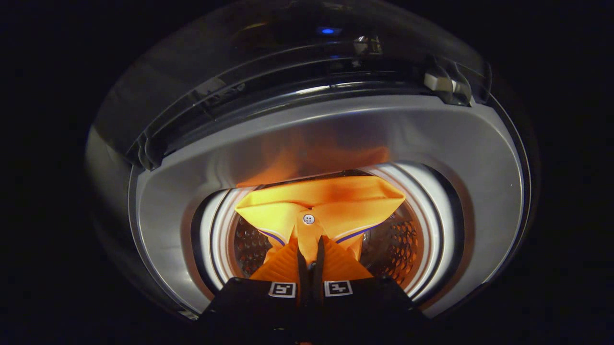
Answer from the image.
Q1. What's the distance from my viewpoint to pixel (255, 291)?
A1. About 5.4 centimetres.

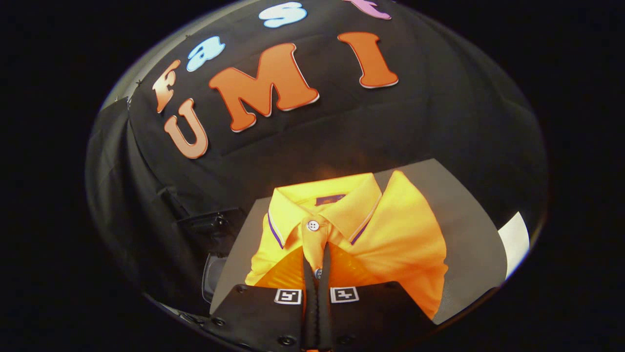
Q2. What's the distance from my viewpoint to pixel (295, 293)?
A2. About 6.3 centimetres.

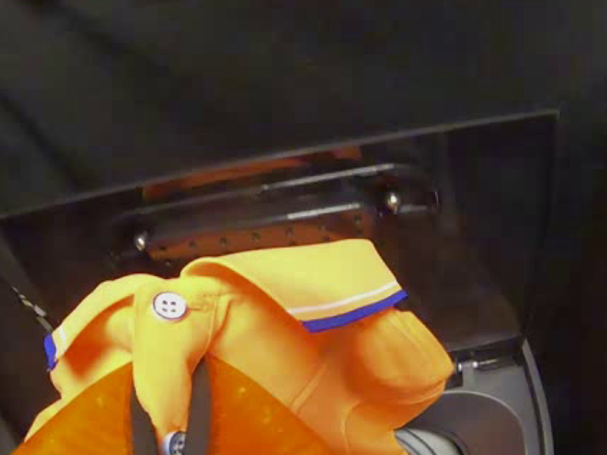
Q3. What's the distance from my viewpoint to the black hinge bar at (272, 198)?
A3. About 28.7 centimetres.

